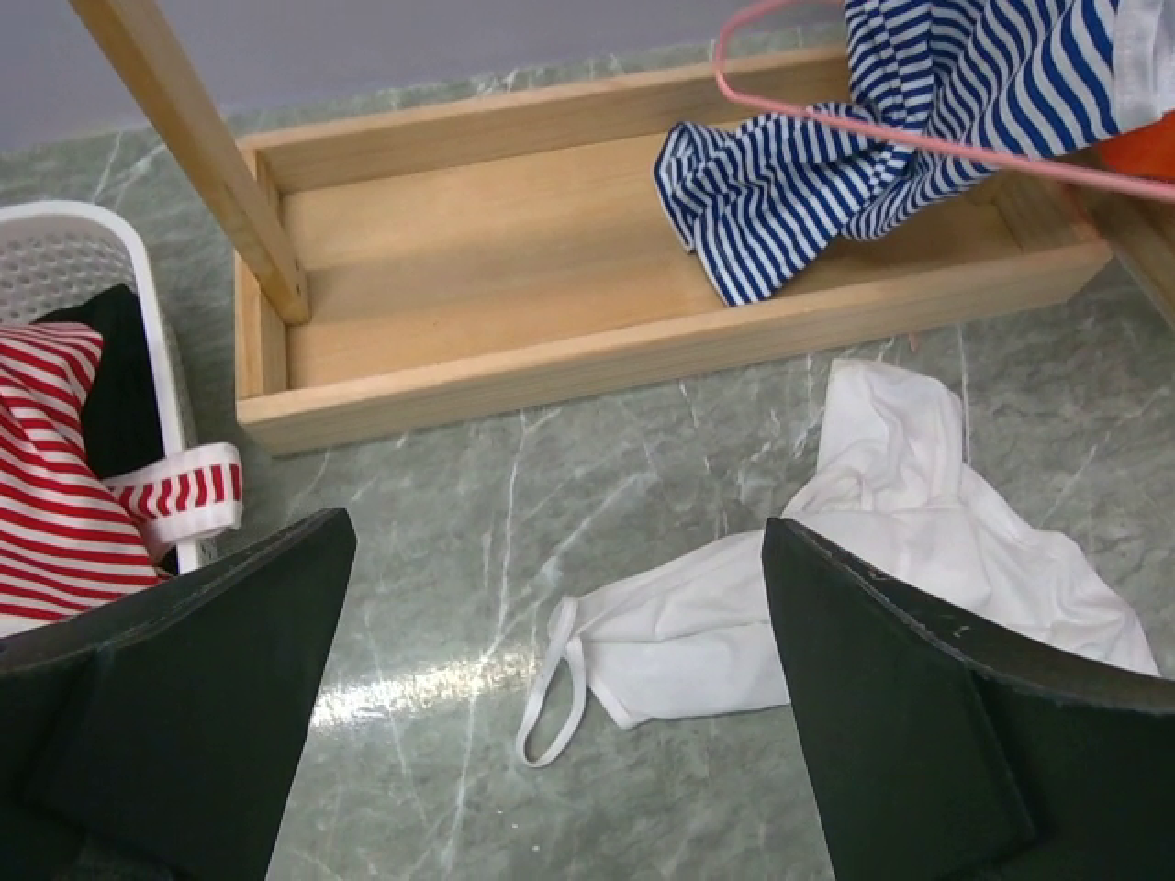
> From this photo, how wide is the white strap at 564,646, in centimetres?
2.7 cm
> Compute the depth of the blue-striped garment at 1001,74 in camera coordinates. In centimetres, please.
32.1 cm
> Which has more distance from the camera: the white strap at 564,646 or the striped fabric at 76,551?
the white strap
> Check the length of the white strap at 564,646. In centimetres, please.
7.7 cm
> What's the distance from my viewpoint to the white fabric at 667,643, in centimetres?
40.8 cm
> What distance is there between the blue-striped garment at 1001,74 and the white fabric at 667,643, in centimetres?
32.6 cm
